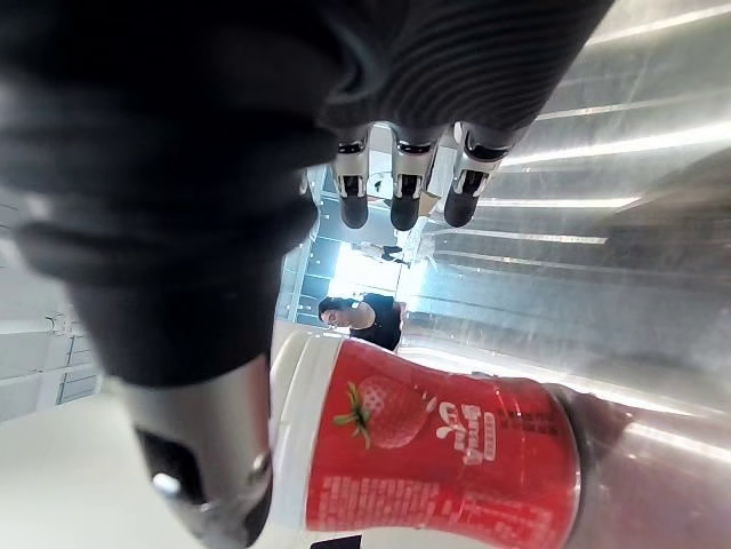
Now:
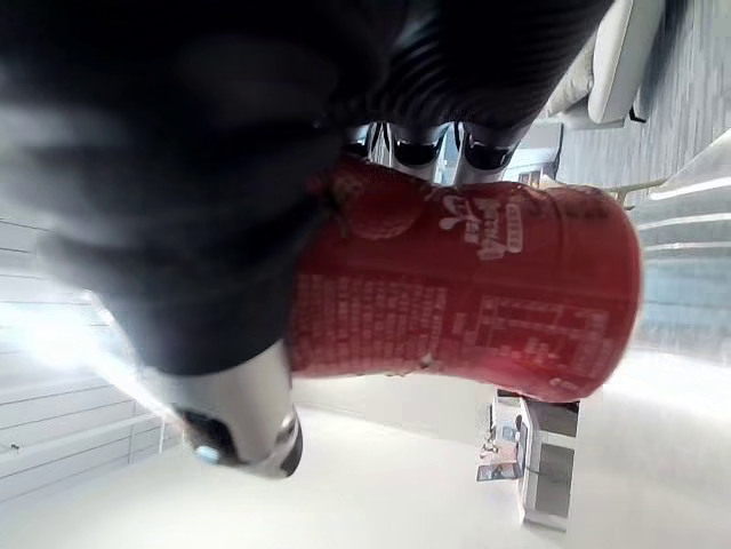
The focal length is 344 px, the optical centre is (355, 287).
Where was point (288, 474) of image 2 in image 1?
on the gripper
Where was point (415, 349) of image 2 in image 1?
moved
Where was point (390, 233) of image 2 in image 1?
moved
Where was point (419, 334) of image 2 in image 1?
moved
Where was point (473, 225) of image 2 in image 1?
moved
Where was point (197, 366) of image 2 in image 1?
on the gripper
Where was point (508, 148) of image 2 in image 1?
on the gripper
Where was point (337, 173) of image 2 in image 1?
on the gripper
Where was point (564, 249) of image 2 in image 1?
moved
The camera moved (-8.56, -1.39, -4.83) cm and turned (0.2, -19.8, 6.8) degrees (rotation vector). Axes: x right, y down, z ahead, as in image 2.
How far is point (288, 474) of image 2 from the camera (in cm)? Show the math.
In image 1: it moves with the camera, so can't triangulate
Depth by eye ≈ 9.0 cm
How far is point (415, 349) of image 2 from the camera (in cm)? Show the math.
In image 1: it moved, so can't triangulate
Depth by eye ≈ 8.4 cm
